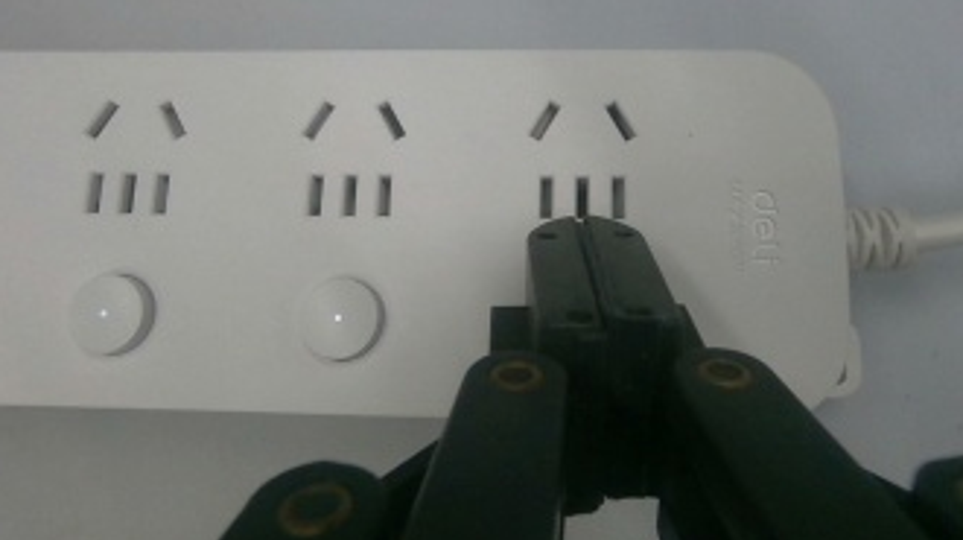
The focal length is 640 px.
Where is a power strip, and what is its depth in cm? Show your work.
Position in the image: (211, 232)
Endpoints: (374, 54), (374, 413)
Apparent span = 413 - 54 = 359 px
Physical span ~ 6.6 cm
Distance from the camera = focal length * physical span / apparent span = 640 * 6.6 / 359 = 11.8 cm
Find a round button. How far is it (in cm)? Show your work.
Position in the image: (112, 302)
Endpoints: (71, 315), (153, 315)
Apparent span = 153 - 71 = 82 px
Physical span ~ 1.5 cm
Distance from the camera = focal length * physical span / apparent span = 640 * 1.5 / 82 = 11.7 cm
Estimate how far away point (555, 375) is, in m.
0.07
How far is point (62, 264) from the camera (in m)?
0.12
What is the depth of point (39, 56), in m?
0.12
